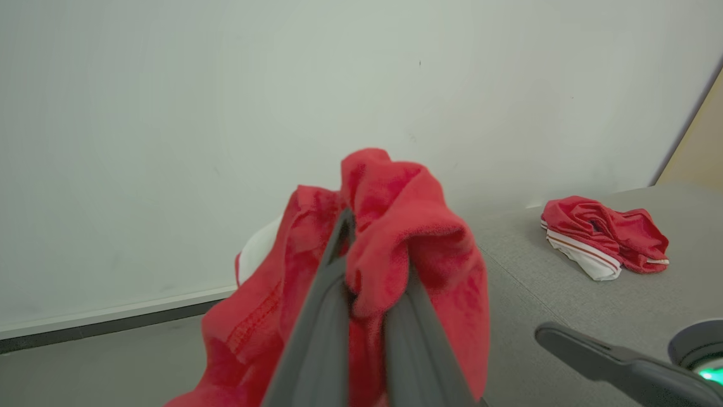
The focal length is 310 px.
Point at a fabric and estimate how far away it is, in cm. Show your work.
Location: (620, 233)
Opposite edges: (557, 199), (664, 253)
Apparent span = sqrt((664 - 557)^2 + (253 - 199)^2) = 120 px
Physical span ≈ 19.5 cm
Depth = focal length * physical span / apparent span = 310 * 19.5 / 120 = 50.4 cm
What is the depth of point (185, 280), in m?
0.685
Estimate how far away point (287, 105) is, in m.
0.597
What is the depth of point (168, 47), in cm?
48.0
